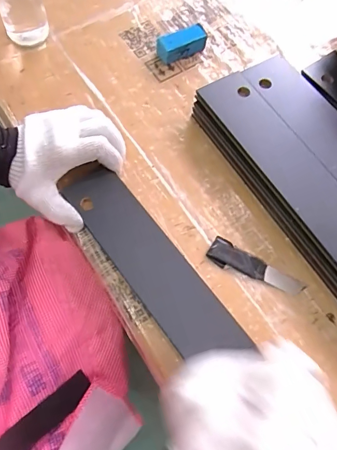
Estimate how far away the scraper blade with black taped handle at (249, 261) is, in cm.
40.0
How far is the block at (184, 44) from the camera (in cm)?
49.8
